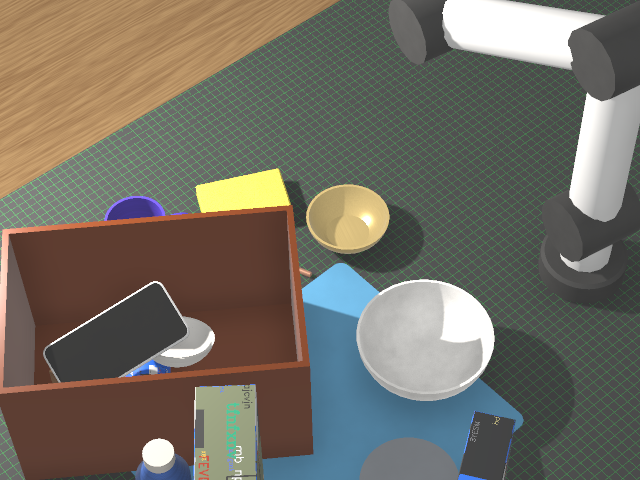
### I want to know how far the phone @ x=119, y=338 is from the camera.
1.56 m

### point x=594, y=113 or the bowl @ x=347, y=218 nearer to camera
Point x=594, y=113

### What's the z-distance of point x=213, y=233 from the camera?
1.59 m

